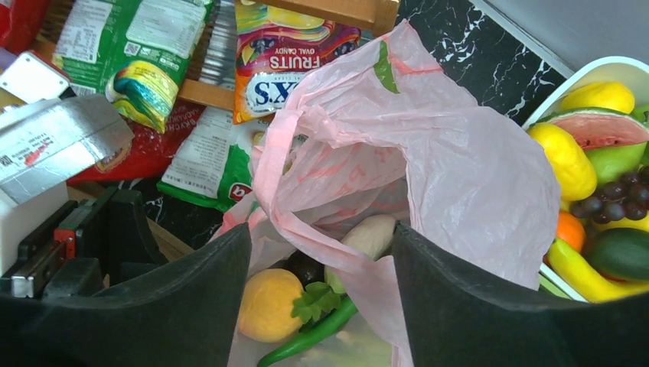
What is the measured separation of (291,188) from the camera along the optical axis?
0.243 metres

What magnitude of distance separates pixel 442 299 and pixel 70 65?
37.5cm

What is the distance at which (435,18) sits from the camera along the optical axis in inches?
19.46

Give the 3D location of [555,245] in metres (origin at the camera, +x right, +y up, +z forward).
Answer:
(0.256, -0.065, 0.365)

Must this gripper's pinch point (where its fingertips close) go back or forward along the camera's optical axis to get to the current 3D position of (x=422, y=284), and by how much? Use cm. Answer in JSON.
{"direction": "back", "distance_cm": 4.6}

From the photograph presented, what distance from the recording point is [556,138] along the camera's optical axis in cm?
36.0

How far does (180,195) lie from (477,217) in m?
0.335

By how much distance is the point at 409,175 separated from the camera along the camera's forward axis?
18.1 centimetres

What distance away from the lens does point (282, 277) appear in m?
0.363

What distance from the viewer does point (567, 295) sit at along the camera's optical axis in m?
0.378

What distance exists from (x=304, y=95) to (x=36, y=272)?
13.6cm

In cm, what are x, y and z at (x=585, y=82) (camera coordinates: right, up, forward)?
(32.9, 13.2, 41.6)

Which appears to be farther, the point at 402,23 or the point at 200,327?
the point at 402,23

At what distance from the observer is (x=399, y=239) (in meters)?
0.134

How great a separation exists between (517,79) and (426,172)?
406mm

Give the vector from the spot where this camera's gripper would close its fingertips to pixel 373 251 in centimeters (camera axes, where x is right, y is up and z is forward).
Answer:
(5.6, -5.4, 22.3)

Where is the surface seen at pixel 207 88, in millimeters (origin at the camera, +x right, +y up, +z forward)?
(-117, 98, 328)

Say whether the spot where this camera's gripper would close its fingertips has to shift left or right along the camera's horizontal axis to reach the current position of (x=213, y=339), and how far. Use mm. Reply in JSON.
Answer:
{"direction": "left", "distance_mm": 32}

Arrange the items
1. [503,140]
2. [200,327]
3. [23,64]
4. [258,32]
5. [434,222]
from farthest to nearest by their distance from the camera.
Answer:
[258,32] > [503,140] > [434,222] > [23,64] > [200,327]

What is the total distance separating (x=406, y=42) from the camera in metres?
0.189

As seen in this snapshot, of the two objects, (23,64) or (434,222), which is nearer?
(23,64)

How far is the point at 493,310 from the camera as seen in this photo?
0.060m

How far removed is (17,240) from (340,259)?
125 millimetres

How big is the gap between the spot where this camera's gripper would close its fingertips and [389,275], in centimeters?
3.9

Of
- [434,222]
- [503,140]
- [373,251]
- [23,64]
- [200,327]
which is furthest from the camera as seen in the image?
[373,251]

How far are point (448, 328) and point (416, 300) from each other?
28mm
